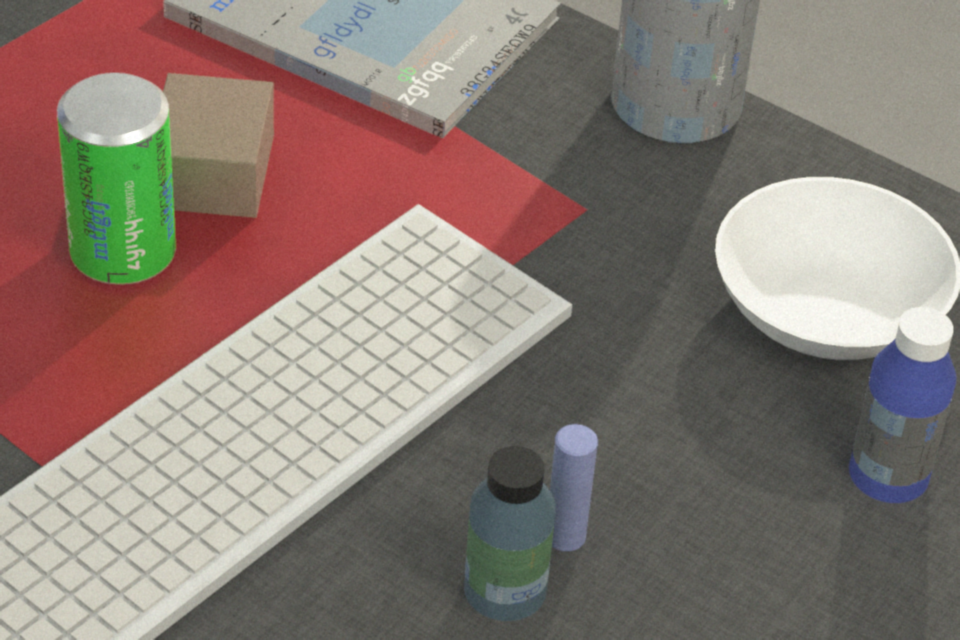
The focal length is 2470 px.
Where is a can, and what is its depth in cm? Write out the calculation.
Location: (117, 177)
Edges: (110, 73), (122, 284)
Size in pixels = sqrt((122 - 110)**2 + (284 - 73)**2) = 211 px
True size ~ 13.3 cm
Depth = focal length * true size / size in pixels = 2470 * 13.3 / 211 = 155.7 cm
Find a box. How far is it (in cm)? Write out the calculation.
Location: (219, 142)
Edges: (209, 212), (221, 78)
Size in pixels = sqrt((221 - 209)**2 + (212 - 78)**2) = 135 px
True size ~ 9.2 cm
Depth = focal length * true size / size in pixels = 2470 * 9.2 / 135 = 168.3 cm
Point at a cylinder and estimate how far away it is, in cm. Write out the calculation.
Location: (572, 484)
Edges: (550, 485), (591, 490)
Size in pixels = sqrt((591 - 550)**2 + (490 - 485)**2) = 41 px
True size ~ 2.3 cm
Depth = focal length * true size / size in pixels = 2470 * 2.3 / 41 = 138.6 cm
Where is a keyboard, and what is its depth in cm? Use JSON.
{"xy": [261, 433], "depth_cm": 143.0}
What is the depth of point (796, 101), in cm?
298.0
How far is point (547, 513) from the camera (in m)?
1.320
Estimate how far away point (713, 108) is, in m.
1.635
